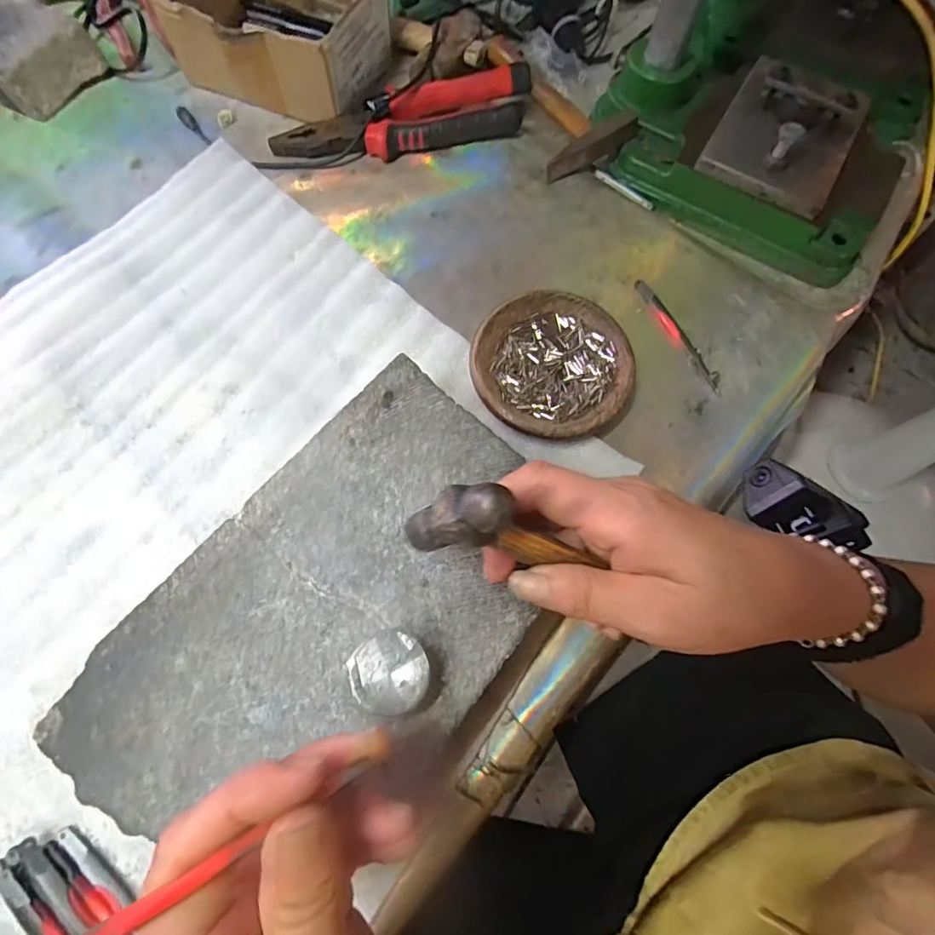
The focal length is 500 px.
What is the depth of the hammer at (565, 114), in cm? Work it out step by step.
Opposite edges: (494, 37), (564, 178)
True size parallel to the image plane ≈ 13.9 cm
Apparent size = sqrt((564 - 494)^2 + (178 - 37)^2) = 157 px
Depth = focal length * true size / apparent size = 500 * 13.9 / 157 = 44.3 cm
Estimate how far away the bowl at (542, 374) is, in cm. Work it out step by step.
Opposite edges: (468, 365), (635, 365)
True size parallel to the image plane ≈ 11.8 cm
Apparent size = 635 - 468 = 167 px
Depth = focal length * true size / apparent size = 500 * 11.8 / 167 = 35.3 cm
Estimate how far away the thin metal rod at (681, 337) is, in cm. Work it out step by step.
Opposite edges: (635, 281), (718, 390)
True size parallel to the image plane ≈ 10.1 cm
Apparent size = sqrt((718 - 635)^2 + (390 - 281)^2) = 137 px
Depth = focal length * true size / apparent size = 500 * 10.1 / 137 = 36.9 cm
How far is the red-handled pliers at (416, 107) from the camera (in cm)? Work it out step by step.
Opposite edges: (268, 144), (532, 86)
True size parallel to the image plane ≈ 23.1 cm
Apparent size = sqrt((532 - 268)^2 + (144 - 86)^2) = 270 px
Depth = focal length * true size / apparent size = 500 * 23.1 / 270 = 42.8 cm
